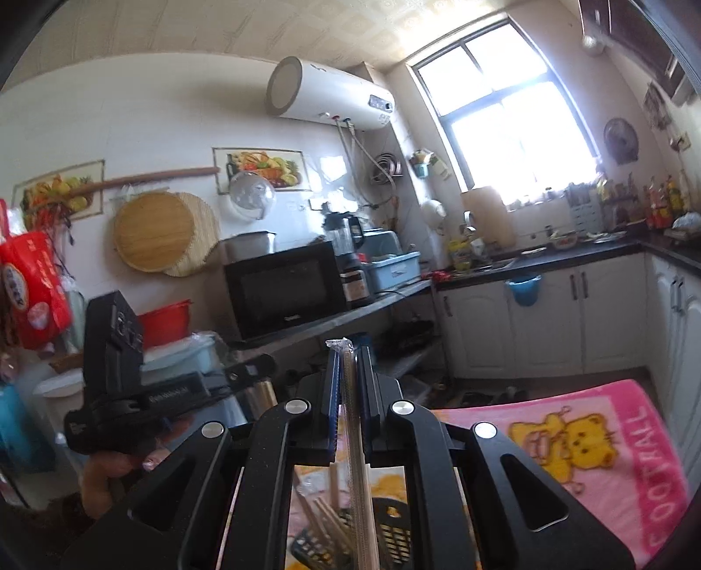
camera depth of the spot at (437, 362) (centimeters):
159.4
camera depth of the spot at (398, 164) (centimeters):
176.6
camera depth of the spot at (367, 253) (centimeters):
155.9
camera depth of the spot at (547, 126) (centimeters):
125.3
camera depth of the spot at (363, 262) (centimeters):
127.0
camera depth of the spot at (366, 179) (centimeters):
183.6
